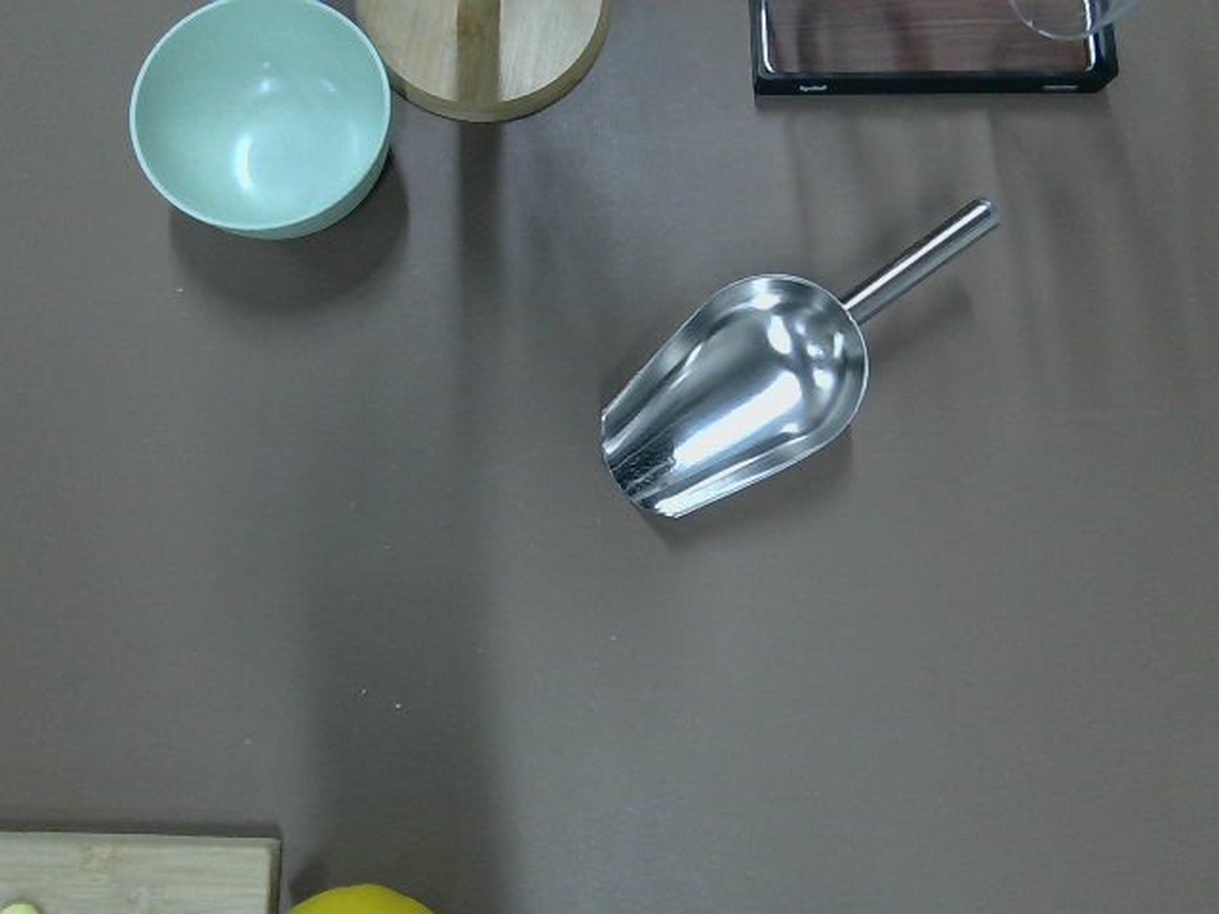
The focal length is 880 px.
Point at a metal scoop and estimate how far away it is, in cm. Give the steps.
Position in the image: (759, 379)
Edges: (741, 280), (860, 399)
Size in pixels = √((860 - 741)² + (399 - 280)²) = 168 px
Real size ≈ 8.8 cm
Depth = focal length · real size / size in pixels = 880 · 8.8 / 168 = 46.1 cm
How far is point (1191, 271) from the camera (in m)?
0.507
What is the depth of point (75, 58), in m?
0.520
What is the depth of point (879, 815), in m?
0.456
